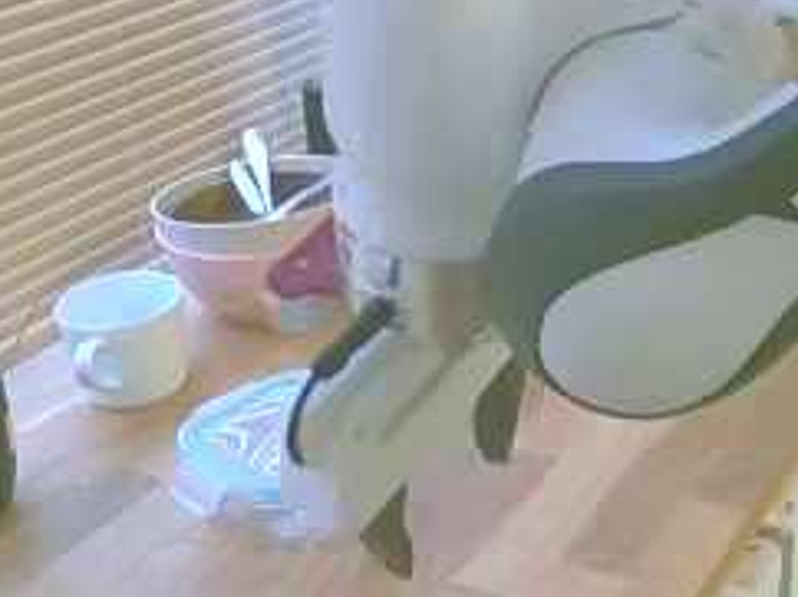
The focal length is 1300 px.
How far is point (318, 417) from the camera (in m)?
0.520
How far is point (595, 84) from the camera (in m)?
0.445
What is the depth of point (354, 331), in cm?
52.7
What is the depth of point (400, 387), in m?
0.541
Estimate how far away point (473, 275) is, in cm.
52.0
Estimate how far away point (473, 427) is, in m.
0.709
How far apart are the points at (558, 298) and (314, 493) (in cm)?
19.3
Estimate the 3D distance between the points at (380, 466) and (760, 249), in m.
0.231
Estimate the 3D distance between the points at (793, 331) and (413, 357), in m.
0.187
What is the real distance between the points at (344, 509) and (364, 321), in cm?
8.1
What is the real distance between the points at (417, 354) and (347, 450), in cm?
5.0
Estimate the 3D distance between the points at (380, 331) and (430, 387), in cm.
5.2
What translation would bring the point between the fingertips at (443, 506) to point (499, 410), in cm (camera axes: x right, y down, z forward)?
3.0, -5.2, -0.8
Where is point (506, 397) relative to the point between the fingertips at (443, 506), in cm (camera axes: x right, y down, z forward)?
3.3, -5.9, -1.7
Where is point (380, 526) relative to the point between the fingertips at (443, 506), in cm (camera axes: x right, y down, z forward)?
-2.8, -0.1, -6.5
